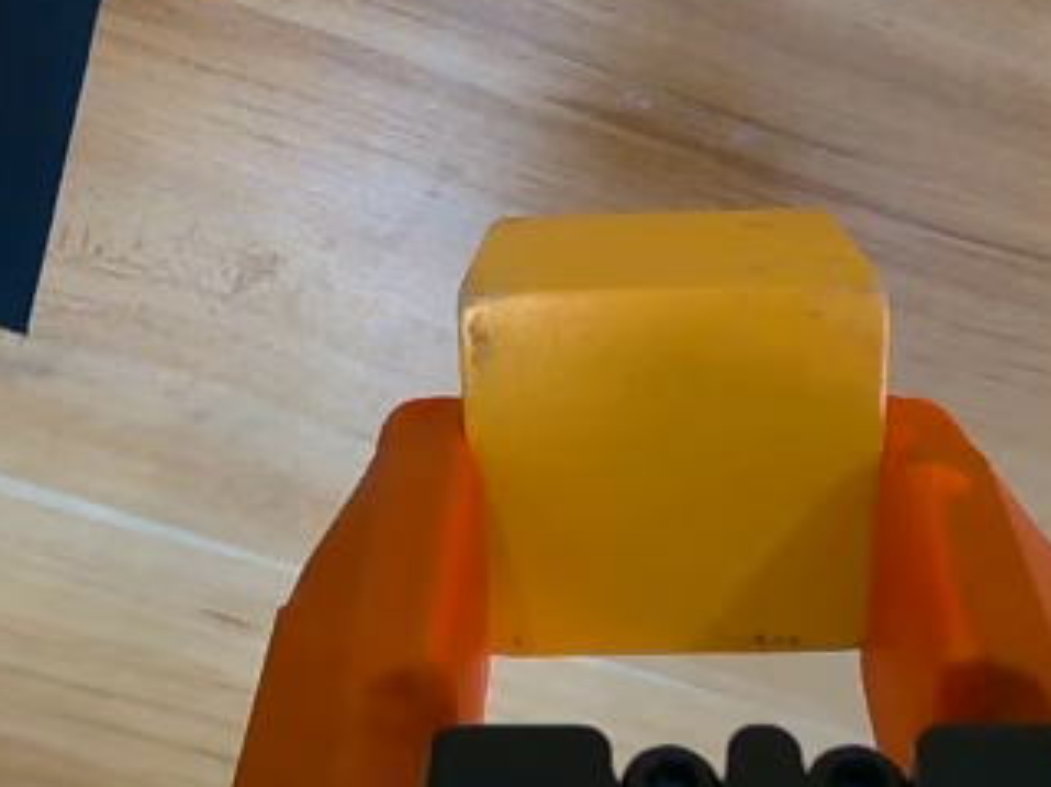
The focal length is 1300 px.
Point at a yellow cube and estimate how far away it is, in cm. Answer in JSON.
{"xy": [670, 370], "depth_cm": 12.5}
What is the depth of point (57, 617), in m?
0.241
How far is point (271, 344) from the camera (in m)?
0.224
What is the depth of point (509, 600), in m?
0.135
